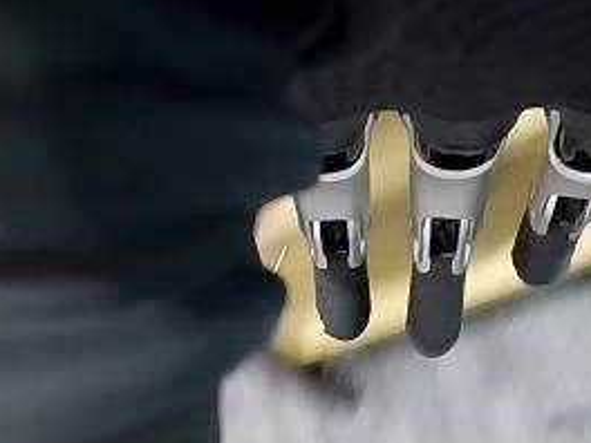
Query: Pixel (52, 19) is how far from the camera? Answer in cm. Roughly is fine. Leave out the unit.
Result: 4
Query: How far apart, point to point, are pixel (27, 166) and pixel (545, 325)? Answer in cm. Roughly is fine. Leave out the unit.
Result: 56
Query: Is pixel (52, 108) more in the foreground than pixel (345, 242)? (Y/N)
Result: Y
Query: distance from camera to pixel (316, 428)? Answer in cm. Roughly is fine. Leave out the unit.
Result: 61
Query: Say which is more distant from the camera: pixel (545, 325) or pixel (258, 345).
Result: pixel (545, 325)
